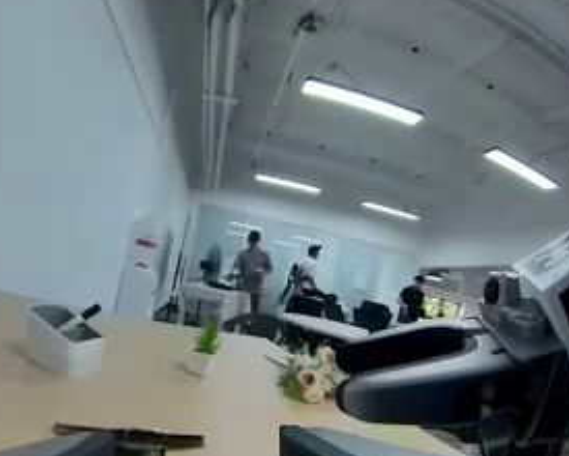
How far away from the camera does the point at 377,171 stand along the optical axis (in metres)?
6.060

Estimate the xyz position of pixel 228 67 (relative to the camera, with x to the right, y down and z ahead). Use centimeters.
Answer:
(-45.7, -150.5, 278.5)

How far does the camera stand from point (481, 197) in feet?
19.479

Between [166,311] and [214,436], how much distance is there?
4.739 meters

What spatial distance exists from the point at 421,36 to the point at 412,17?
0.279 metres

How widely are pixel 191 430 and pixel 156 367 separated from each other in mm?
231

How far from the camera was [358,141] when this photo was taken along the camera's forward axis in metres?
5.667

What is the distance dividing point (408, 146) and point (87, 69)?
521.8 cm

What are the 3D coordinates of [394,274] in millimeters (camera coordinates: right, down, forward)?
(1932, 775, 5526)

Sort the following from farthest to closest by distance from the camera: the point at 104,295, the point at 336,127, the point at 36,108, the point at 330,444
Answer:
the point at 336,127
the point at 104,295
the point at 36,108
the point at 330,444

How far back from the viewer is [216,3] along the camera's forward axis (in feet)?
6.947

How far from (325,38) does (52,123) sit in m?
3.303

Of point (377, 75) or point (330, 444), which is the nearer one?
point (330, 444)

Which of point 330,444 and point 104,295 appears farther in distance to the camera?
point 104,295

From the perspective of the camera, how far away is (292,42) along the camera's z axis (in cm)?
362.2

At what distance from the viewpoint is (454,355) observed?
176mm

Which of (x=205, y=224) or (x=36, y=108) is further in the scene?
(x=205, y=224)

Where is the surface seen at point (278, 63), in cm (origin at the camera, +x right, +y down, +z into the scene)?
(-0.8, -217.4, 404.0)

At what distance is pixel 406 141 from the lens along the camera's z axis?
5379 mm

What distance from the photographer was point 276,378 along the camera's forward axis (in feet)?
2.263

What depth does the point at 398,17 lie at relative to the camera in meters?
3.008

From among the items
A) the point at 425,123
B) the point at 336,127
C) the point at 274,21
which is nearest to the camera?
the point at 274,21

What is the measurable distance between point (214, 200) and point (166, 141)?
6.451ft
